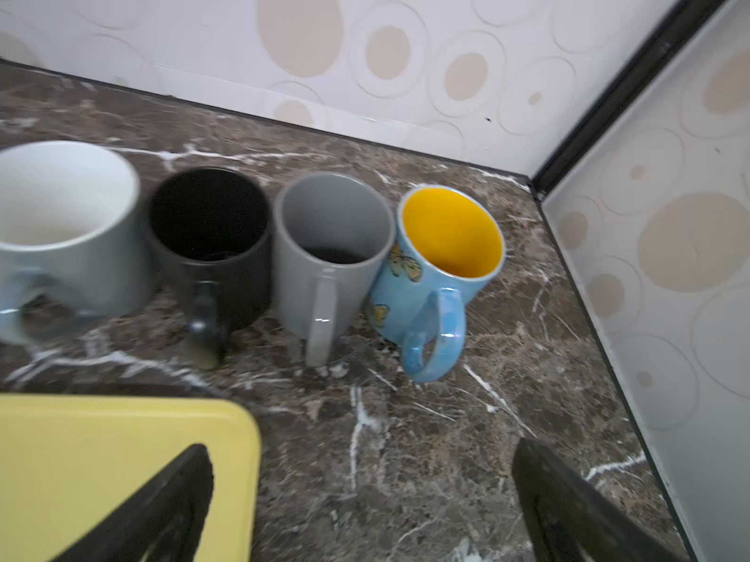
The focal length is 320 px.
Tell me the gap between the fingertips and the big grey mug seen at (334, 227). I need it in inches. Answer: Roughly 7.3 in.
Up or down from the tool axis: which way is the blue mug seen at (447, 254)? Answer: To aim directly at the blue mug seen at (447, 254), the end effector must shift, in its own frame, down.
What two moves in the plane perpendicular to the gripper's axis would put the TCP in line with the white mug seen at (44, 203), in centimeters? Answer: You'd move 20.1 cm to the left and 3.7 cm up.
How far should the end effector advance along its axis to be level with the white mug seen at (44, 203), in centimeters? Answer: 13.9 cm ahead.
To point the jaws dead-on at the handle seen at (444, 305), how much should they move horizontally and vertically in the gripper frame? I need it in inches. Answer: The sideways and vertical offset from the gripper's axis to the handle seen at (444, 305) is 2.2 in to the right and 0.8 in down.
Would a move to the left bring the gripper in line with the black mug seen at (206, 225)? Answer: yes
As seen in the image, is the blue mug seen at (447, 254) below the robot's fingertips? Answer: No.
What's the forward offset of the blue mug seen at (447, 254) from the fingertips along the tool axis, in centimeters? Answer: Roughly 19.6 cm.
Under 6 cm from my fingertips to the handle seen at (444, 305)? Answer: no
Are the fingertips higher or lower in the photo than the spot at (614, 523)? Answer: In the photo, the fingertips appear higher than the spot at (614, 523).
